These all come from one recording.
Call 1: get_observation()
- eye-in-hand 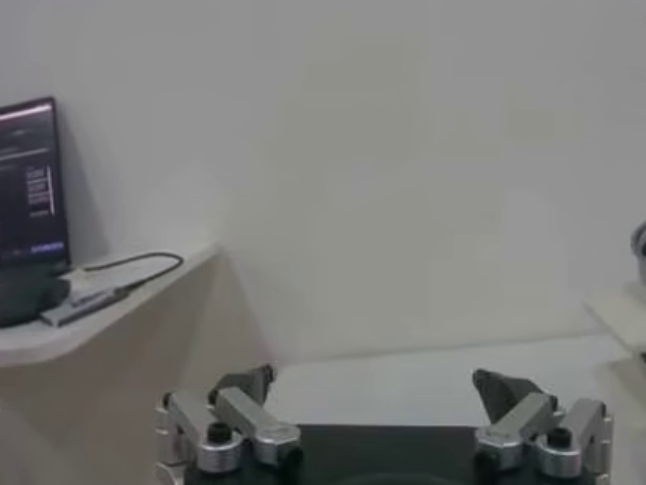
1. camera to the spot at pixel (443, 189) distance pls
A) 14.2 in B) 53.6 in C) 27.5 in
C
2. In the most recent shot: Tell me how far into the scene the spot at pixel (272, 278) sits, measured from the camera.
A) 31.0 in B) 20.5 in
A
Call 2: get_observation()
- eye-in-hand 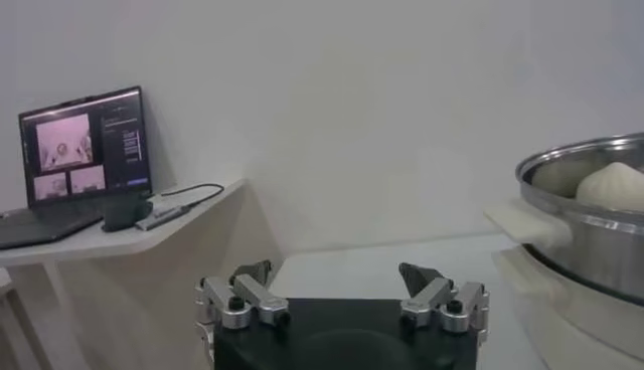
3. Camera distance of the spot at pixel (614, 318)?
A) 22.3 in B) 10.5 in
B
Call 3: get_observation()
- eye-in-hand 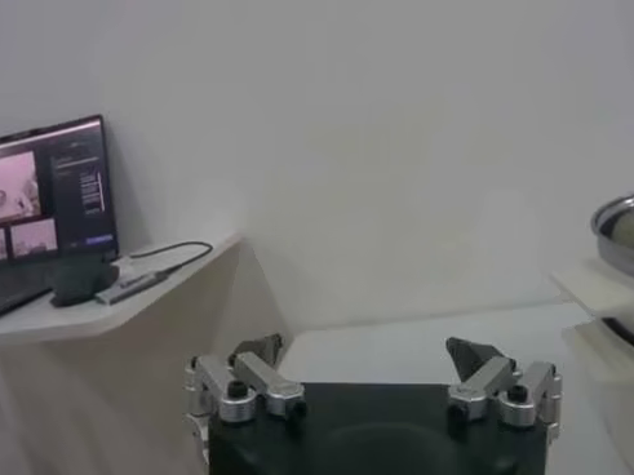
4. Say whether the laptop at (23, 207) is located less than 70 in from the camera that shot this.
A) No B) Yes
B
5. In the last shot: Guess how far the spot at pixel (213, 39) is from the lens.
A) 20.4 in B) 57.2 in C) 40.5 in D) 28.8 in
D
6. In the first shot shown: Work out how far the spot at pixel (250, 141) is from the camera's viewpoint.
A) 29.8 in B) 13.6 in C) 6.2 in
A
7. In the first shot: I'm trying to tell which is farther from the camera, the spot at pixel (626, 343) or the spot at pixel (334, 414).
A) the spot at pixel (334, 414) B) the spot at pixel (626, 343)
A
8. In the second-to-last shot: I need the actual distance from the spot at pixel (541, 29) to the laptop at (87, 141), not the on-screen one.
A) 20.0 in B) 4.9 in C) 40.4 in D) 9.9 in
C
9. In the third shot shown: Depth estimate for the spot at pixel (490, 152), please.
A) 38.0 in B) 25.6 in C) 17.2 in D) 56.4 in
B
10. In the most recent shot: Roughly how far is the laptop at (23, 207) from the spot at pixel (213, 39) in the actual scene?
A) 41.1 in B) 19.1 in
B
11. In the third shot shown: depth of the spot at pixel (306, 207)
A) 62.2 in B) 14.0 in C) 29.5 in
C
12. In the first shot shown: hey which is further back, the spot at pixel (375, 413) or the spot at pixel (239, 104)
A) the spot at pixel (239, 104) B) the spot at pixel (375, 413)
A
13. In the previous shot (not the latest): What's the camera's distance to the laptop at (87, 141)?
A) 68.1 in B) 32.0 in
B
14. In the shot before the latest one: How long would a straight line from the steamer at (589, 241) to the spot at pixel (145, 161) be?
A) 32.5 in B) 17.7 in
A
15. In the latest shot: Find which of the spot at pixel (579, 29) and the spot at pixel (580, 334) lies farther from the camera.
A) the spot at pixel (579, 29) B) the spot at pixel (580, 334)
A
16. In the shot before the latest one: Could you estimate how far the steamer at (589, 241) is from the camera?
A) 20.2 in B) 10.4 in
B
